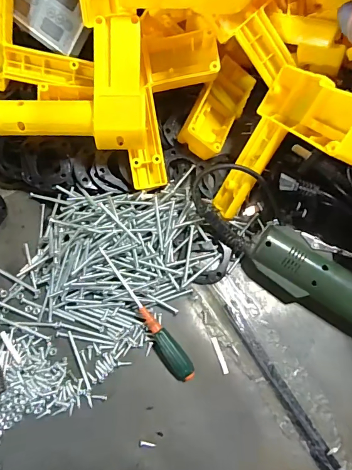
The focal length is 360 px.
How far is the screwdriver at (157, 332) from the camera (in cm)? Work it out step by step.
Edge pixels: (100, 249), (193, 378)
Actual size across the line of sight ≈ 15.1 cm
Size in pixels = √((193 - 100)² + (378 - 249)²) = 159 px
Distance from the camera = focal length · actual size / size in pixels = 360 · 15.1 / 159 = 34.2 cm
